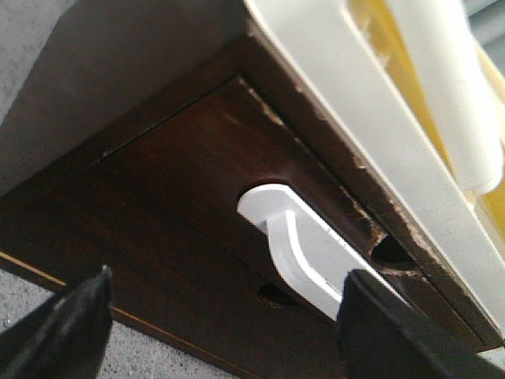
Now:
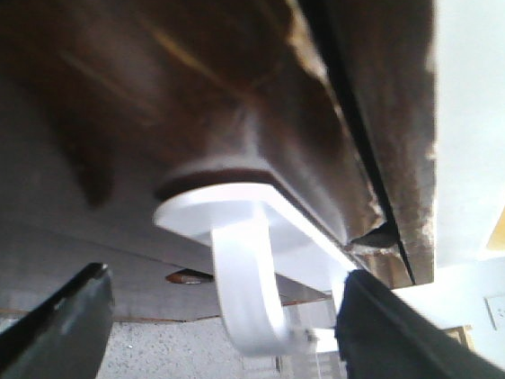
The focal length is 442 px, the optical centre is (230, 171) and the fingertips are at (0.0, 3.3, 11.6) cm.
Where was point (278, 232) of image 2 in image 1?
[304, 225]
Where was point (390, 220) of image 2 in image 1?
[383, 228]
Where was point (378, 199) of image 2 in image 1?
[360, 205]
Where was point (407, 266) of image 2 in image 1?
[446, 300]
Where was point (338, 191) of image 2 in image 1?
[326, 192]
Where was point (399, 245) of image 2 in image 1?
[417, 265]
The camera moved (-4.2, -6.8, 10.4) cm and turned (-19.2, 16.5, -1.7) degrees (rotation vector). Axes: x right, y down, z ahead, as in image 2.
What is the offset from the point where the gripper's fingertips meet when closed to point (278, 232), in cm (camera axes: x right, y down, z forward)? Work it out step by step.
Match in image 1: (304, 225)
Lens distortion: small
Corrected for the turn = (304, 225) rotated by (19.2, -16.5, 1.7) degrees = (175, 75)
Disparity in y = 75 − 232 = -157 px
Pixels from centre = 75 − 171 = -96 px
Depth = (focal length × move down − pixels from centre × move ahead) ÷ disparity = (442 × (-6.8) − (-96) × 10.4) ÷ (-157) = (-3005.6 − (-998.4)) ÷ (-157) = -2007.2 ÷ (-157) = 12.8 cm
Right of the camera = (x − centre x) × depth ÷ focal length = (278 − 230) × 12.8 ÷ 442 = 1.4 cm
Down from the camera = (y − centre y) × depth ÷ focal length = (232 − 171) × 12.8 ÷ 442 = 1.8 cm
From the fingertips = (right, down, depth) − fingertips = (1.4, 1.8, 12.8) − (0.0, 3.3, 11.6) = (1.4, -1.5, 1.2) cm
Would the fingertips close on that exact spot? no
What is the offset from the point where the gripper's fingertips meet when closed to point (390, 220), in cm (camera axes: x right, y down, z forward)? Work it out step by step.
Match in image 1: (383, 228)
Lens distortion: small
Corrected for the turn = (383, 228) rotated by (19.2, -16.5, 1.7) degrees = (250, 81)
Disparity in x = 250 − 390 = -140 px
Pixels from centre = 250 − 230 = 20 px
Depth = (focal length × move right − pixels from centre × move ahead) ÷ disparity = (442 × (-4.2) − 20 × 10.4) ÷ (-140) = (-1856.4 − 208) ÷ (-140) = -2064.4 ÷ (-140) = 14.7 cm
Right of the camera = (x − centre x) × depth ÷ focal length = (390 − 230) × 14.7 ÷ 442 = 5.3 cm
Down from the camera = (y − centre y) × depth ÷ focal length = (220 − 171) × 14.7 ÷ 442 = 1.6 cm
From the fingertips = (right, down, depth) − fingertips = (5.3, 1.6, 14.7) − (0.0, 3.3, 11.6) = (5.3, -1.7, 3.1) cm
Would the fingertips close on that exact spot? no
